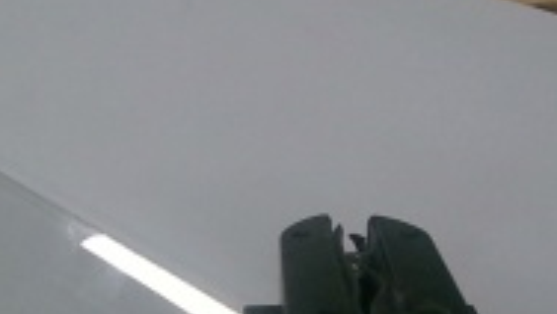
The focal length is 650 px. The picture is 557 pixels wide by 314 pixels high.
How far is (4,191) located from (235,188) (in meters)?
0.074

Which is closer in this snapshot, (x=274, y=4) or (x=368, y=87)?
(x=368, y=87)

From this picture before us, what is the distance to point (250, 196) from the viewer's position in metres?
0.195

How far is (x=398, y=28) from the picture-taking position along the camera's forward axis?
0.245m

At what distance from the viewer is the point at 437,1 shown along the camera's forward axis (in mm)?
254

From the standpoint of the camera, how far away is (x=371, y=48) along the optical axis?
9.38 inches

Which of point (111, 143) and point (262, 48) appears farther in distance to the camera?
point (262, 48)

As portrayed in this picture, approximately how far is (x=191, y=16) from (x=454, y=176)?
0.126 m

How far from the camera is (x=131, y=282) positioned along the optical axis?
17.7cm

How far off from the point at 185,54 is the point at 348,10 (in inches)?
2.55

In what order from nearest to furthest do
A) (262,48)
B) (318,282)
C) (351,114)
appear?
(318,282), (351,114), (262,48)

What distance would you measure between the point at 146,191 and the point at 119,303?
0.131 ft

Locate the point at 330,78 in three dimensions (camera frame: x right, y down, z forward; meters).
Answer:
(0.018, -0.027, 0.229)

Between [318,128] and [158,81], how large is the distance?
0.206ft

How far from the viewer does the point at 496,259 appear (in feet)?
0.568

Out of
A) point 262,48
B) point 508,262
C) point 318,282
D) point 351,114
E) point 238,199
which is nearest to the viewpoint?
point 318,282

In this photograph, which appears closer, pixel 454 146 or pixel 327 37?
pixel 454 146

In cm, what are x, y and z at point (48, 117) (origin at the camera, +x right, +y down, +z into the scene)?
(-7.9, -1.3, 22.7)

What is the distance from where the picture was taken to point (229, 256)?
18.1 cm

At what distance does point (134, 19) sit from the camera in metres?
0.262

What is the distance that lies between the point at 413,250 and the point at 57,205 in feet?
0.449

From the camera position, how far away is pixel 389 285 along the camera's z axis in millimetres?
85

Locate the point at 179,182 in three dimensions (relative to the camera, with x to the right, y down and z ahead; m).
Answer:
(-0.031, 0.008, 0.202)
